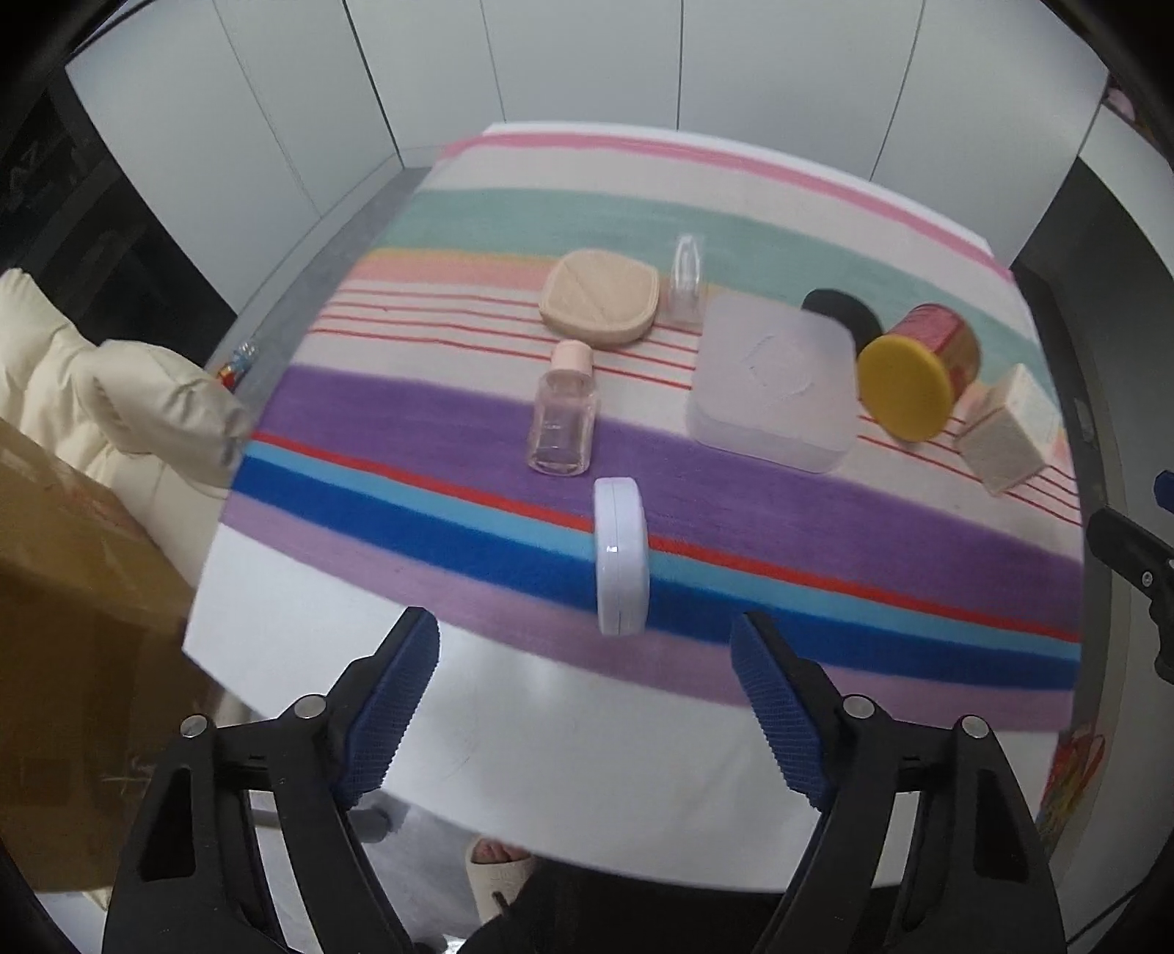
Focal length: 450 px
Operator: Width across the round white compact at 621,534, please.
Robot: 0.015m
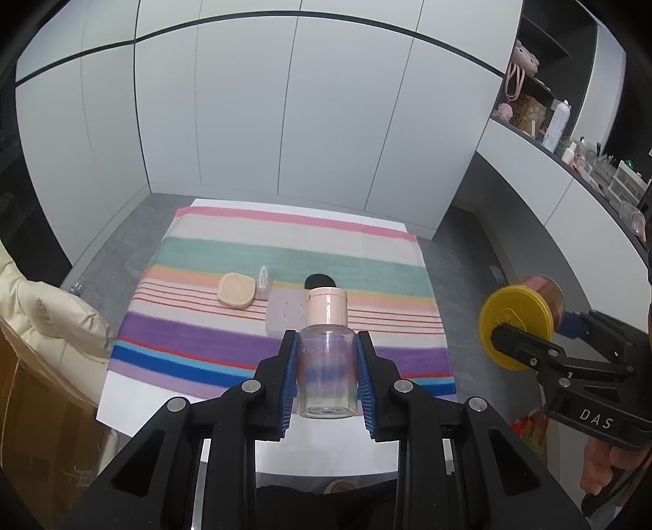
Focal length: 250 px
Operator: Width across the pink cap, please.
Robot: 0.019m
